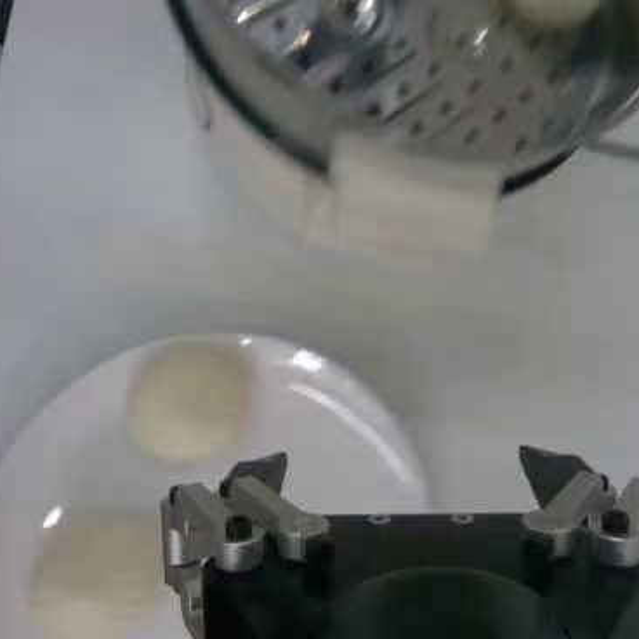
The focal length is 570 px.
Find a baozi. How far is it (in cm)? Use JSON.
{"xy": [184, 400], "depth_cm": 40.9}
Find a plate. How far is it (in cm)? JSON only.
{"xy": [327, 417], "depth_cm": 43.3}
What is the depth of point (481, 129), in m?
0.348
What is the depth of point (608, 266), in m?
0.523
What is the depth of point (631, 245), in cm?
53.0
